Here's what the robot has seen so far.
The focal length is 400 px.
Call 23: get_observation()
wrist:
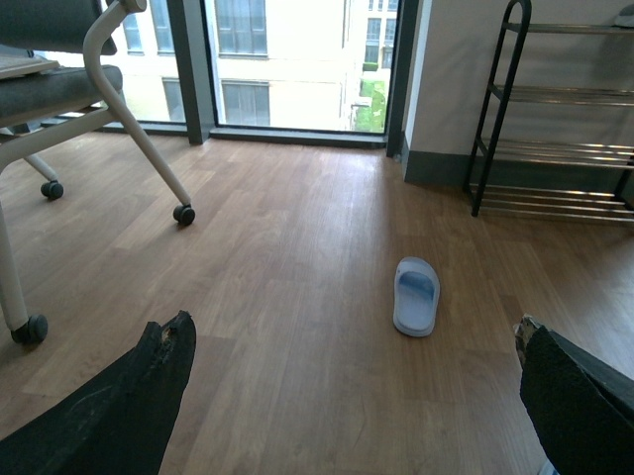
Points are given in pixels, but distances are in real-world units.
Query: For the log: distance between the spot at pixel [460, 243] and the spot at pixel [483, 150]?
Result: Around 14.9 inches
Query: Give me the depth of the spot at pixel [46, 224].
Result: Around 43.8 inches
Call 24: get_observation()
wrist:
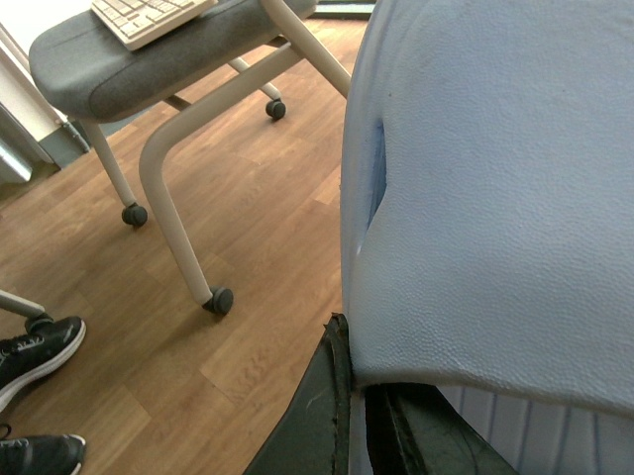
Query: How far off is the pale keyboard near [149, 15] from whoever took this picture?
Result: Around 19.9 inches
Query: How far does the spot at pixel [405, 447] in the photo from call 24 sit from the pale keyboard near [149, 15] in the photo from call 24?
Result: Around 23.5 inches
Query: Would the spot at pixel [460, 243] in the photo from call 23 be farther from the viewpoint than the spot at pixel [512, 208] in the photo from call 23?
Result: No
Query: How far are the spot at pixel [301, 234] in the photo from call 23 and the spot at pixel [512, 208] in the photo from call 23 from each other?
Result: Around 25.5 inches
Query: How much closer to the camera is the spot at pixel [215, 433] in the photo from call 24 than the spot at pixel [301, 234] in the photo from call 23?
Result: 17.6 inches
